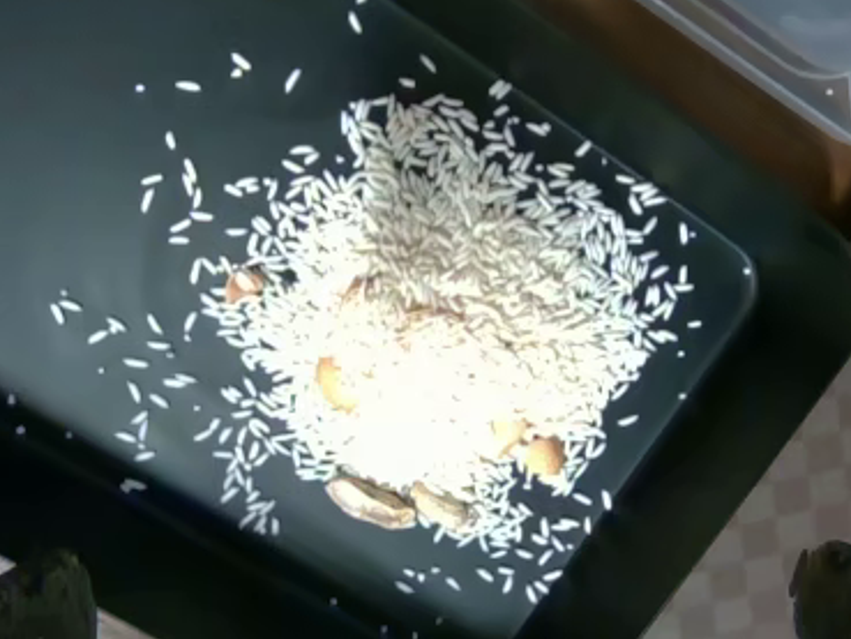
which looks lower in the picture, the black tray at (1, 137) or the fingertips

The fingertips

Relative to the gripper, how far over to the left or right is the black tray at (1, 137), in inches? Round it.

Left: 5 inches

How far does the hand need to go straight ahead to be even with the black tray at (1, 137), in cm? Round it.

About 14 centimetres

